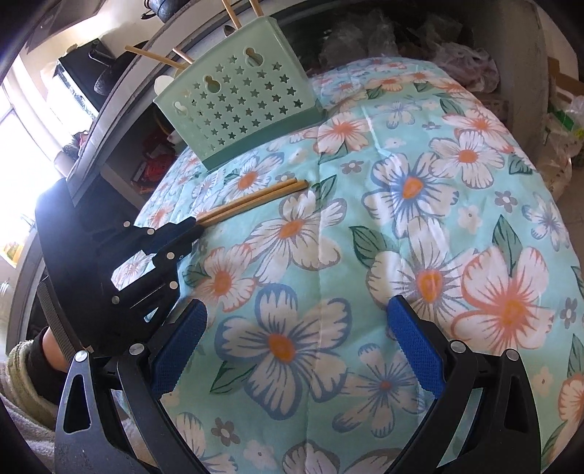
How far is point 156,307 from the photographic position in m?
0.14

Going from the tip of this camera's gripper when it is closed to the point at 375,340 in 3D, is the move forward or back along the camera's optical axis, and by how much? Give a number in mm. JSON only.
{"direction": "back", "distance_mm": 36}

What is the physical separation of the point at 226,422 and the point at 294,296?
0.08 m

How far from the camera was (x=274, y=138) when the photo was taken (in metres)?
0.23

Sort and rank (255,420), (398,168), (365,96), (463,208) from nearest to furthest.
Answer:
(255,420) < (463,208) < (398,168) < (365,96)

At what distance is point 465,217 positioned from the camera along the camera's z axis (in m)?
0.10

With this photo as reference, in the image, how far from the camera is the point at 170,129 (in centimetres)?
88.6

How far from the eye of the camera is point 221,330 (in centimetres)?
12.5

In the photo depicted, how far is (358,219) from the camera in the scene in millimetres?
131

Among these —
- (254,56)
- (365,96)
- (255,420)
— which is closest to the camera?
(255,420)

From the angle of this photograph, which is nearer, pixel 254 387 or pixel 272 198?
pixel 254 387

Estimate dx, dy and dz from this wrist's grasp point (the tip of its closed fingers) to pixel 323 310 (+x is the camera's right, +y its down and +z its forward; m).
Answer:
(0.012, 0.000, -0.020)

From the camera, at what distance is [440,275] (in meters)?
0.10

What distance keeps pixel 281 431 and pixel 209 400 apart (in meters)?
0.05

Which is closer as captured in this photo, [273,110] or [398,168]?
[398,168]

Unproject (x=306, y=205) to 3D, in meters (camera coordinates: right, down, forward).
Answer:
(0.006, -0.024, 0.156)

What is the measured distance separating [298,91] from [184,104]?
141 millimetres

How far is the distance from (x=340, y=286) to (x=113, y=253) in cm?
17.7

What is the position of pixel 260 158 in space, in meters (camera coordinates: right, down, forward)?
(-0.038, -0.081, 0.211)

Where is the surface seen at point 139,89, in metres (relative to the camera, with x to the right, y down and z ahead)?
(-0.373, -0.353, 0.334)

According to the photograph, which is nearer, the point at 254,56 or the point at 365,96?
the point at 254,56

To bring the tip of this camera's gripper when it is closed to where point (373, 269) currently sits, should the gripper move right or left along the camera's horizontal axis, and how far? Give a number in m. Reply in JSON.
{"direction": "right", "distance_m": 0.038}

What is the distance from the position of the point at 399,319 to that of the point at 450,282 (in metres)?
0.04

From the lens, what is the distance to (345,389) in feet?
0.27

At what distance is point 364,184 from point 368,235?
41mm

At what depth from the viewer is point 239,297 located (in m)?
0.13

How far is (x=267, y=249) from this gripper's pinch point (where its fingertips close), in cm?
4.1
